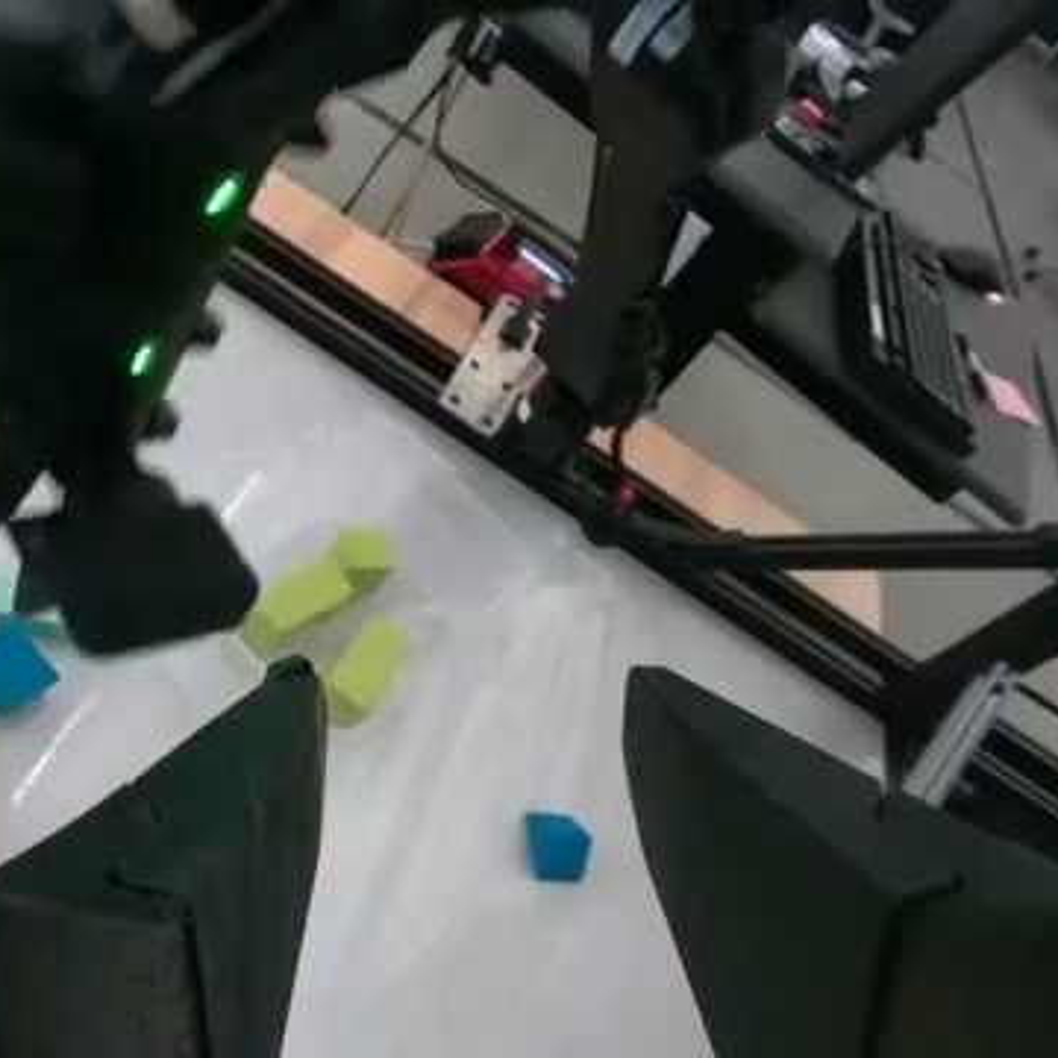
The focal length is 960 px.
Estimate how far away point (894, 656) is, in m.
0.761
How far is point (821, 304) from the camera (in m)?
1.014
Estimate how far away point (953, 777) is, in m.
0.679
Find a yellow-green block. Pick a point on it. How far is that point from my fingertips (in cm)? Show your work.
Where the fingertips would meet: pixel (481, 704), depth ≈ 11.0 cm
Yellow-green block: pixel (310, 592), depth ≈ 54.3 cm
Ahead = object depth − fingertip depth = 54.3 − 11.0 = 43.3 cm
Right of the fingertips ≈ -5.8 cm
Down from the fingertips ≈ 1.2 cm
Straight-line distance = √(ahead² + right² + down²) = √(43.3² + (-5.8)² + 1.2²) = 43.7 cm
